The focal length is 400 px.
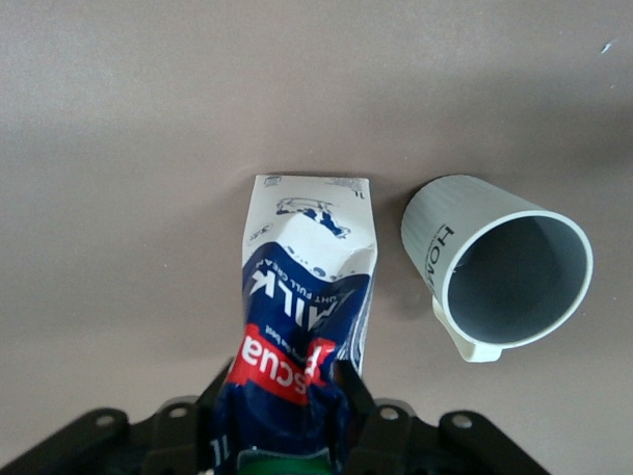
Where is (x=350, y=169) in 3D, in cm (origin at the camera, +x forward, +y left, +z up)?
(27.9, -2.4, 4.7)

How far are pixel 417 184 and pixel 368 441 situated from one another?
216mm

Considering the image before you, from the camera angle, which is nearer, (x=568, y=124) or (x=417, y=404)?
(x=568, y=124)

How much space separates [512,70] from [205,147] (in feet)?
0.68

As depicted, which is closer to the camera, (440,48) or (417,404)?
(440,48)

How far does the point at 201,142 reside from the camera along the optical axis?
0.873 ft

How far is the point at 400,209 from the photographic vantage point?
0.29 m

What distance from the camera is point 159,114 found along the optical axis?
0.26 meters

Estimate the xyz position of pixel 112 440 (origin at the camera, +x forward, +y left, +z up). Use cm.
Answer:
(10.5, 5.4, -5.4)

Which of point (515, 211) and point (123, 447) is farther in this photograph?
point (515, 211)

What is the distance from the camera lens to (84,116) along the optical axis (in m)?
0.26

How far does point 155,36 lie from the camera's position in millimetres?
242

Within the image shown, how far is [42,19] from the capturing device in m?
0.23

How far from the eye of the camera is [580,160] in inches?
11.27

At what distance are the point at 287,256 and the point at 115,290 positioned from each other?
194mm

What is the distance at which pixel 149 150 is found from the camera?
0.872 ft

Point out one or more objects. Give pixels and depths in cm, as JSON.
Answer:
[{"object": "cup", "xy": [497, 267], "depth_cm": 27.4}, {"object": "milk", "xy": [305, 300], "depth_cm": 15.7}]

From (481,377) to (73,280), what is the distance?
1.126 ft
